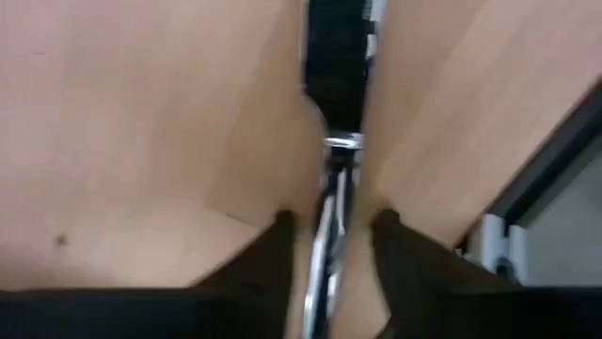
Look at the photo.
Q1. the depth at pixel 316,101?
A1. 6.6 centimeters

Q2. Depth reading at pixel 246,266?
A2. 6.6 centimeters

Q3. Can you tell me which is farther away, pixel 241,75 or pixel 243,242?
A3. Pixel 243,242

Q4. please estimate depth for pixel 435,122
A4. 6.5 centimeters

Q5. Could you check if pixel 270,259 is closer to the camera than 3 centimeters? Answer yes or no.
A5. No

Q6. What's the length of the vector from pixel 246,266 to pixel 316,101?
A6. 3.9 centimeters

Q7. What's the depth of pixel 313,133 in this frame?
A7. 6.9 centimeters

